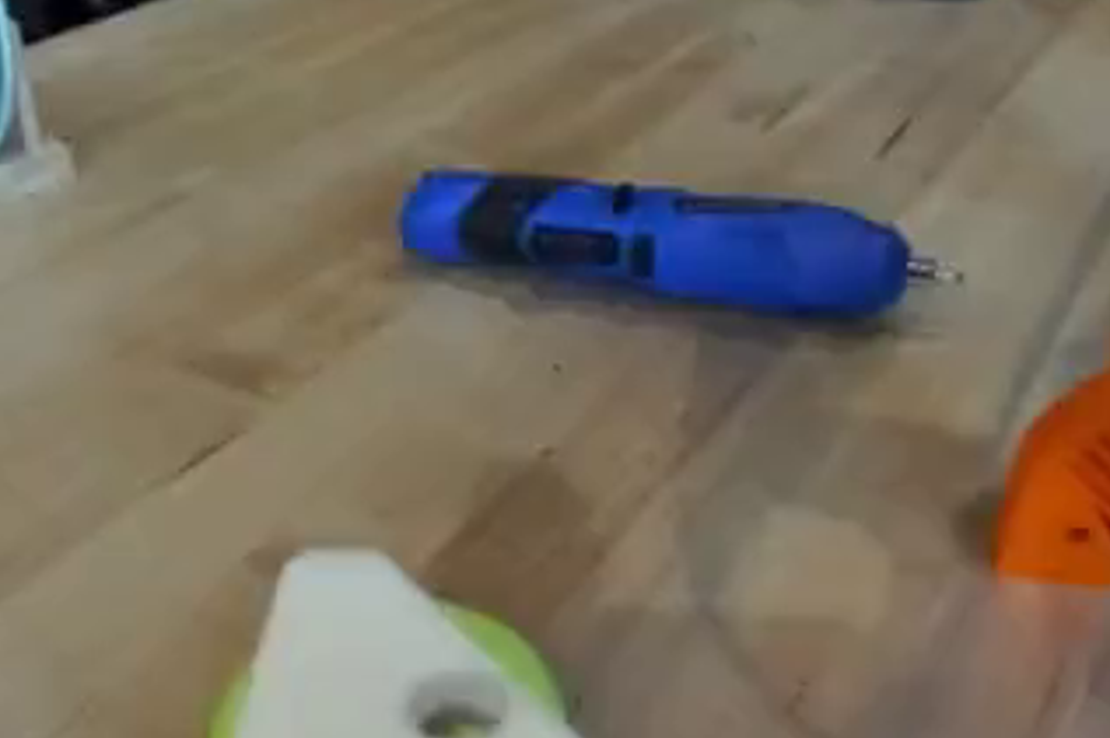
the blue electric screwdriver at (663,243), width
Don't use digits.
Four centimetres
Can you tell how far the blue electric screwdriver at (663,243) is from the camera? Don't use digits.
Fifty centimetres
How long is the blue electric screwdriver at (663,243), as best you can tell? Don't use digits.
Twenty-three centimetres
